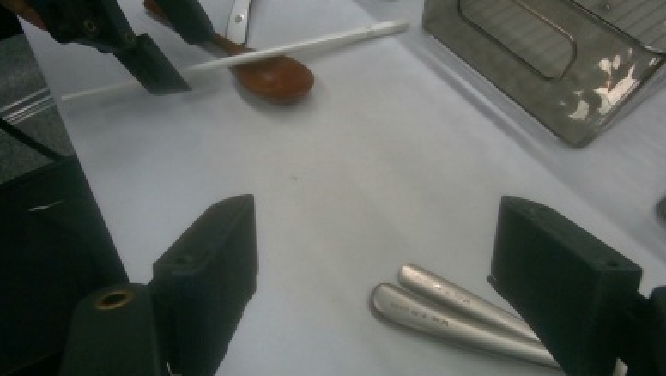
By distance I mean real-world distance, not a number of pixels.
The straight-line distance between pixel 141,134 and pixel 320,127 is 12 cm.
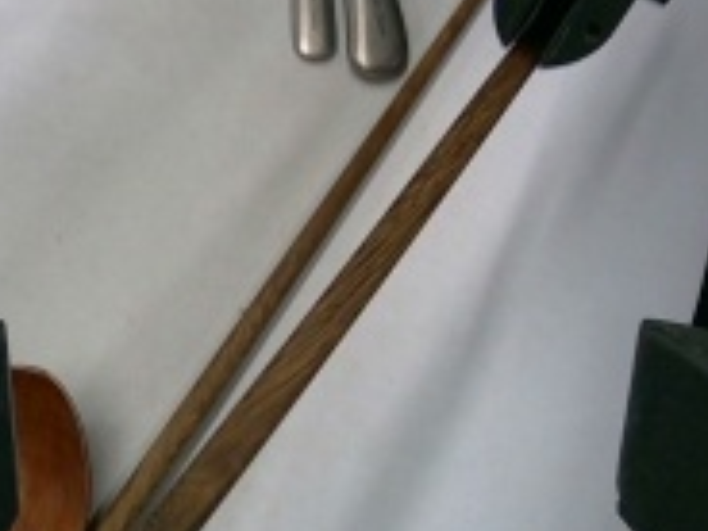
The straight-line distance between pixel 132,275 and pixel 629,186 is 14 cm.
